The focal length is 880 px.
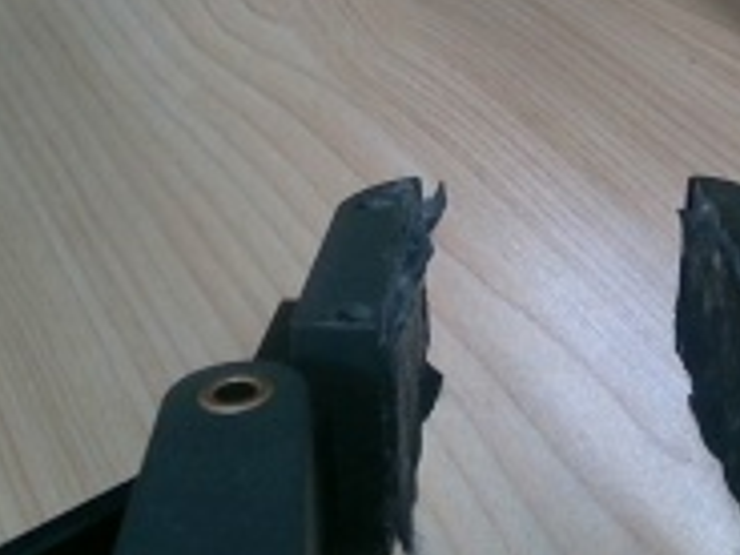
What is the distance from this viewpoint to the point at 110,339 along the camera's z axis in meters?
0.201

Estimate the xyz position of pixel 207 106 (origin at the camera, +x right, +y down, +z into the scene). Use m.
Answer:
(-0.041, -0.044, 0.230)

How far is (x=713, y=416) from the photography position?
93 mm

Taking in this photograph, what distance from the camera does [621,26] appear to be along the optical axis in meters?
0.207

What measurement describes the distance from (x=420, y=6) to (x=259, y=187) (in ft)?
0.216

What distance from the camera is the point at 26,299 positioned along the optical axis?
214 mm

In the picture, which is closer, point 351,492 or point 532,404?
point 351,492

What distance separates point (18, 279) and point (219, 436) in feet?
0.543

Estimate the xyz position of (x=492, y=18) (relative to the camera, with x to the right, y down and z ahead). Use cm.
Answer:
(3.2, -6.7, 21.9)

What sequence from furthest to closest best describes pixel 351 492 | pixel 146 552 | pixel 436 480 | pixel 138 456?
pixel 138 456 > pixel 436 480 > pixel 351 492 > pixel 146 552

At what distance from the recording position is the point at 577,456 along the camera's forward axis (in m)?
0.159

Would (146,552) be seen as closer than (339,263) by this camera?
Yes

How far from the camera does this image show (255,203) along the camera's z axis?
210 mm

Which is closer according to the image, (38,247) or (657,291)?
(657,291)

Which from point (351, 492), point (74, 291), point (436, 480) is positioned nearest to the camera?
point (351, 492)

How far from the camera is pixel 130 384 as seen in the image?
19.4 cm

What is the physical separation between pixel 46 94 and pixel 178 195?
61mm

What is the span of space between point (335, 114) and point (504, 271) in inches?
2.51

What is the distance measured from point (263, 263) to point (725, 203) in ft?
0.412

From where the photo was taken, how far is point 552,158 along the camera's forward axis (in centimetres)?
19.2

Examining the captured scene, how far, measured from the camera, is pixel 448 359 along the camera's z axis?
0.578 ft

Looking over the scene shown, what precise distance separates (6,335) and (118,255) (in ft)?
0.097

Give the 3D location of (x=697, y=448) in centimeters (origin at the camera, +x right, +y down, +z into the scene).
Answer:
(5.9, 3.1, 15.4)
